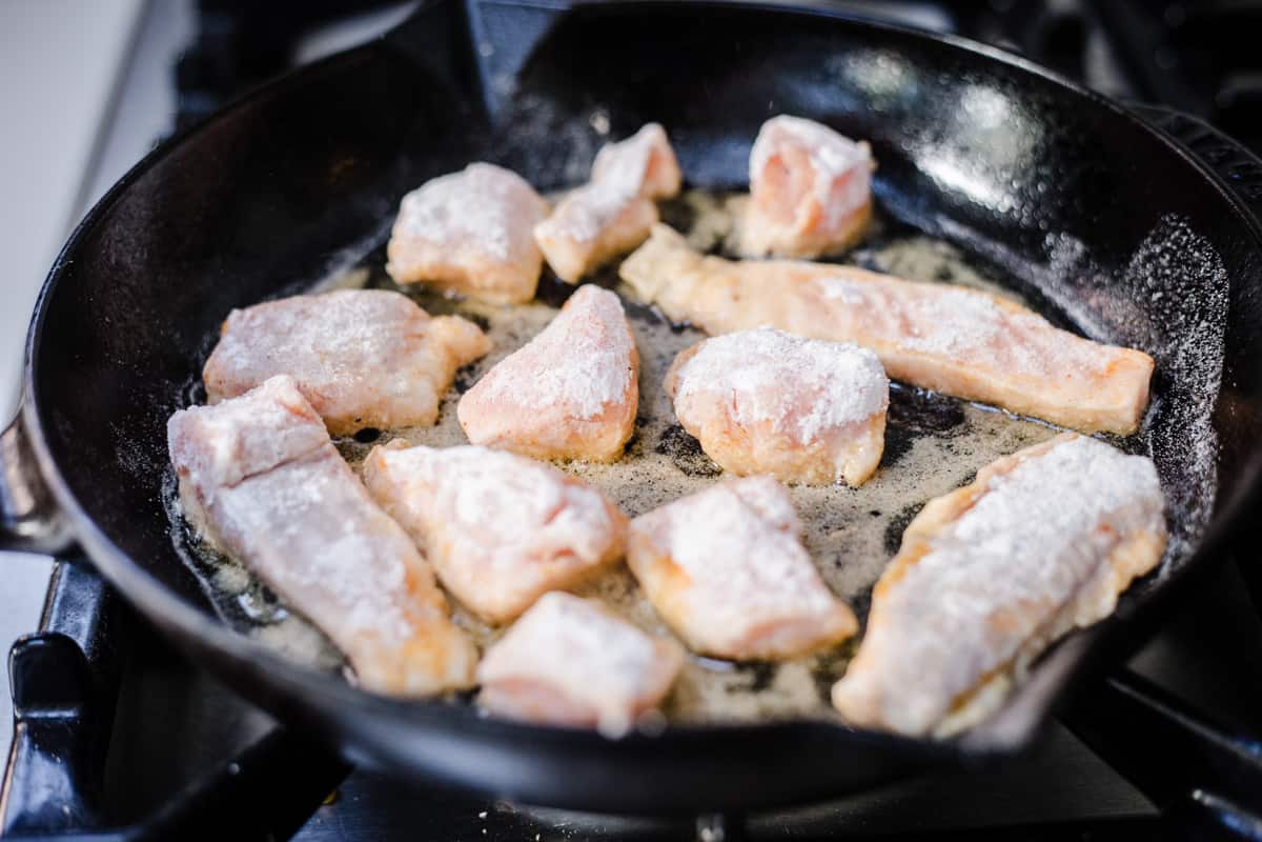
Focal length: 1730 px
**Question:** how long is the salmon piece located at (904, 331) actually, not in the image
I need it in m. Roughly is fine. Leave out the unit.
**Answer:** 0.12

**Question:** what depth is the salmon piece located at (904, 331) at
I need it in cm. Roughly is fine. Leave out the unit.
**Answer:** 39

